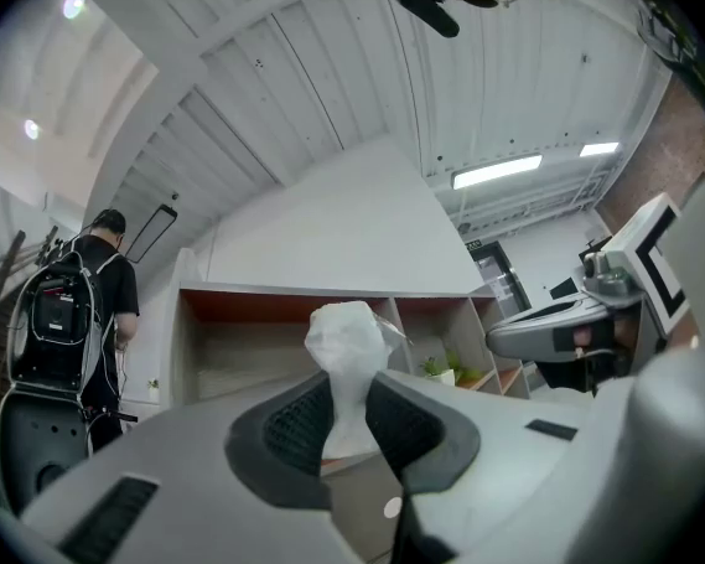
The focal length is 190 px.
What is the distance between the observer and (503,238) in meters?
3.120

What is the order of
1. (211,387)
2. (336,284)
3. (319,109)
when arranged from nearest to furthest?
(211,387), (336,284), (319,109)

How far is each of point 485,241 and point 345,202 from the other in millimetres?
3157

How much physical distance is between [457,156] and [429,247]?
163.7 centimetres

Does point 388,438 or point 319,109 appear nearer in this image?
point 388,438

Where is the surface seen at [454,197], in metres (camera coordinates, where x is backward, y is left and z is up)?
(-2.051, -1.267, 1.038)

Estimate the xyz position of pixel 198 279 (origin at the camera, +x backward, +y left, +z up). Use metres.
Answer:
(-0.221, 0.220, 0.003)

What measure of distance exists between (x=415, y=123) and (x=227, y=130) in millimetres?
1590

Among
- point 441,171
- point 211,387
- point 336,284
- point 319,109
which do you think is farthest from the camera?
point 441,171

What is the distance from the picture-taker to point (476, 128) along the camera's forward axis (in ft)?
4.482

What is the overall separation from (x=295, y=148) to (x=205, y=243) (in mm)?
1374

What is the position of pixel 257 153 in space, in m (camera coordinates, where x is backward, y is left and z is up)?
(-1.155, 0.723, 0.992)

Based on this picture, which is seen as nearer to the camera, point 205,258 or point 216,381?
point 216,381

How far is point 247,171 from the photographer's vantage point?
1.405 m

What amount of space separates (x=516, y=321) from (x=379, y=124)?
180.5 centimetres

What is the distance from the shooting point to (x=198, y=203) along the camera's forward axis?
4.917 feet

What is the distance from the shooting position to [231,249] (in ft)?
4.668

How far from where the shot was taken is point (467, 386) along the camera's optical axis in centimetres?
33.1

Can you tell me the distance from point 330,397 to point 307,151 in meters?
1.820

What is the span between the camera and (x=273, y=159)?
123.9cm

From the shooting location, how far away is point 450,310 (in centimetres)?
51.6

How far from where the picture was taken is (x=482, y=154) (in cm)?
165.8
